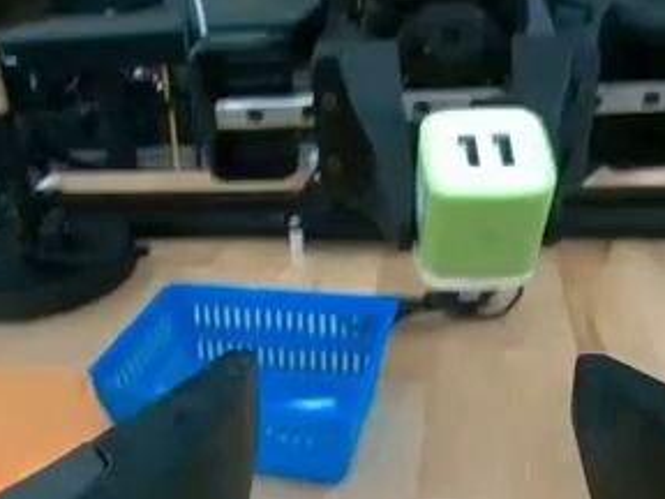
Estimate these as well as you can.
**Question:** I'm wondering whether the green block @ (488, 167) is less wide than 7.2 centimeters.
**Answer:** yes

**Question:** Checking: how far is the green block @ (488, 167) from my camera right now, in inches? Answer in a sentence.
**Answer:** From the lens, the green block @ (488, 167) is about 7.6 inches away.

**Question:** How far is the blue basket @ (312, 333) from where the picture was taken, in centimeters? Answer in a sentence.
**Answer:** Looking through the camera, the blue basket @ (312, 333) is about 46.7 centimeters away.

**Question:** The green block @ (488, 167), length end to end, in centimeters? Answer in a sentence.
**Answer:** A ruler laid along the green block @ (488, 167) would read about 5.0 centimeters.

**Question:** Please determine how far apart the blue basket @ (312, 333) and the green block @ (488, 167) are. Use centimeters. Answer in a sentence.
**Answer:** As the crow flies, the blue basket @ (312, 333) to the green block @ (488, 167) is 28.8 centimeters.

